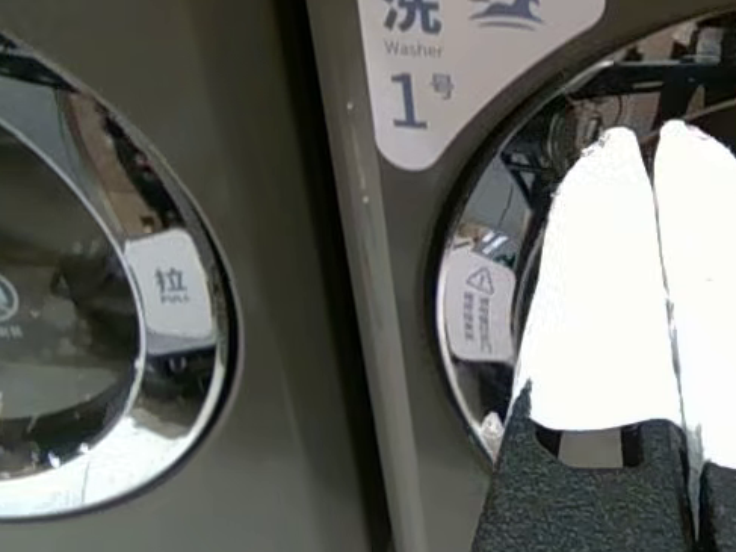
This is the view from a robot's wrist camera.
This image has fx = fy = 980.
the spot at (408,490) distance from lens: 89.1 cm
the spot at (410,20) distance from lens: 58.7 cm
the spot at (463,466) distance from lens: 83.8 cm
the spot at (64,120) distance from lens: 72.0 cm
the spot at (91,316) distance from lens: 84.3 cm
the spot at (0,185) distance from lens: 77.4 cm
